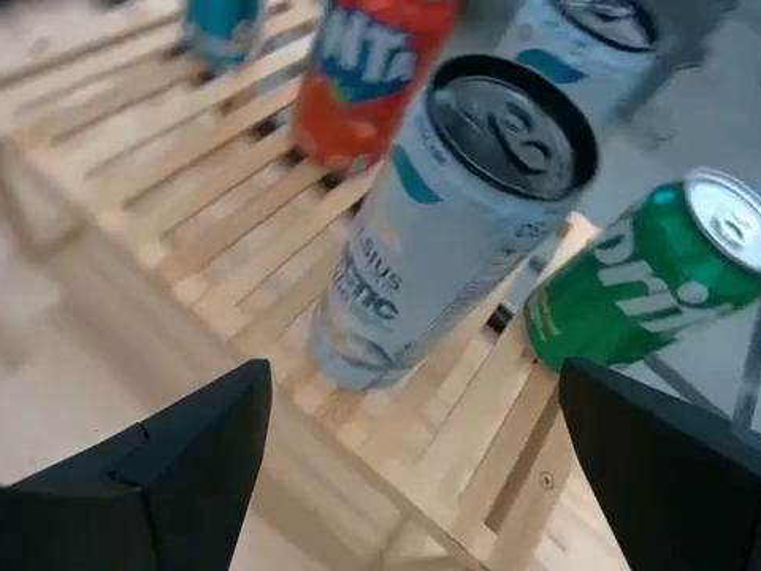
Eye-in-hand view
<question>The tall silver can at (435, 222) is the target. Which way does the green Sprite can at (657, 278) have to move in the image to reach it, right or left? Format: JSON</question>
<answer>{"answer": "left"}</answer>
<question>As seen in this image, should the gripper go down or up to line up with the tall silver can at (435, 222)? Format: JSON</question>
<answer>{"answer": "up"}</answer>
